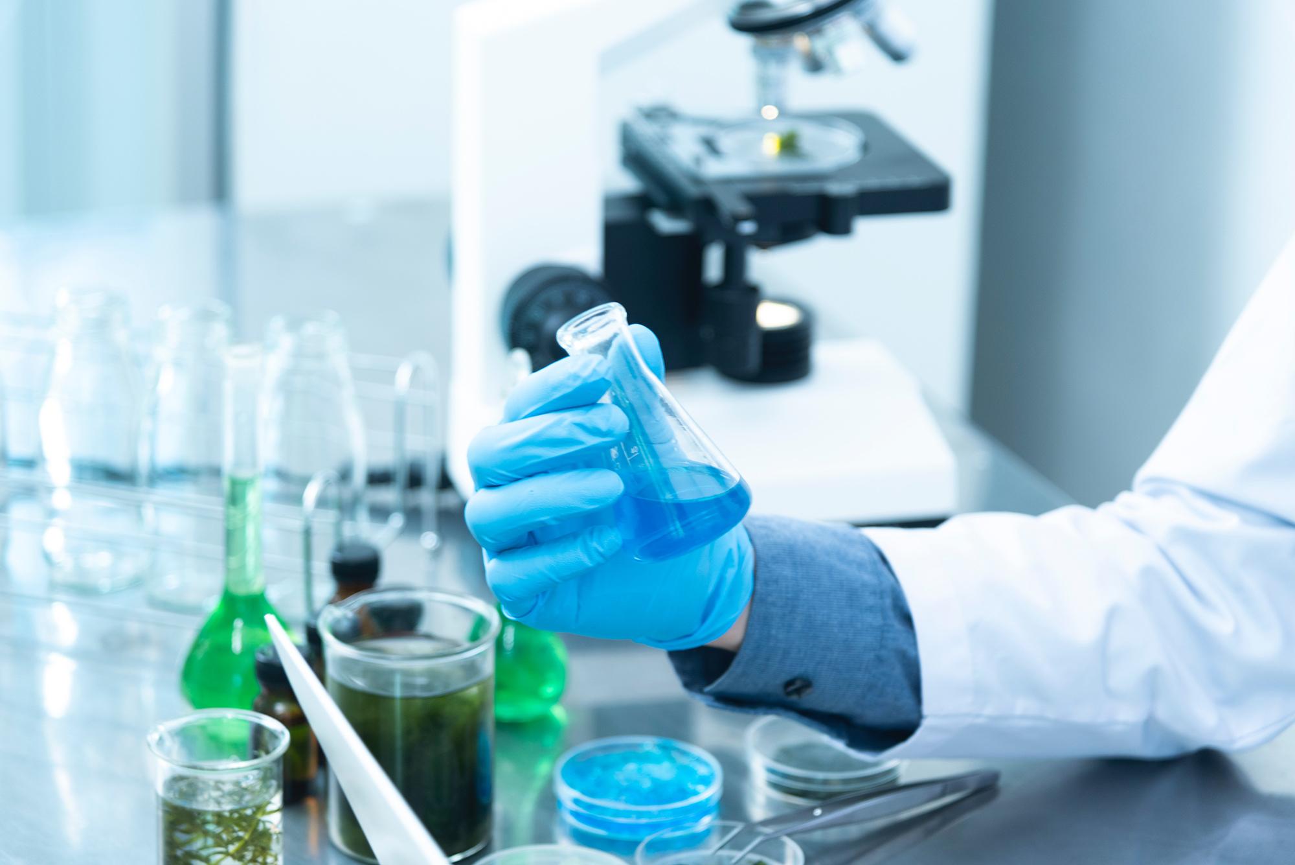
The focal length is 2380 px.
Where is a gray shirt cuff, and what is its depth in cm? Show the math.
Location: (817, 639)
Opposite edges: (744, 522), (892, 745)
Span in the image = √((892 - 744)² + (745 - 522)²) = 268 px
True span ≈ 10.3 cm
Distance = focal length · true span / span in the image = 2380 · 10.3 / 268 = 91.5 cm
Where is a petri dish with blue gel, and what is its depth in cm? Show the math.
Location: (634, 790)
Opposite edges: (557, 799), (722, 781)
Span in the image = √((722 - 557)² + (799 - 781)²) = 166 px
True span ≈ 6.3 cm
Distance = focal length · true span / span in the image = 2380 · 6.3 / 166 = 90.3 cm
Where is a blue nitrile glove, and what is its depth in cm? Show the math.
Location: (577, 525)
Opposite edges: (505, 405), (681, 646)
Span in the image = √((681 - 505)² + (646 - 405)²) = 298 px
True span ≈ 10.3 cm
Distance = focal length · true span / span in the image = 2380 · 10.3 / 298 = 82.3 cm
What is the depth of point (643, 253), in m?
1.194
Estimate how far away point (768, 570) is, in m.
0.914
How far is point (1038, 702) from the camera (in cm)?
92.0
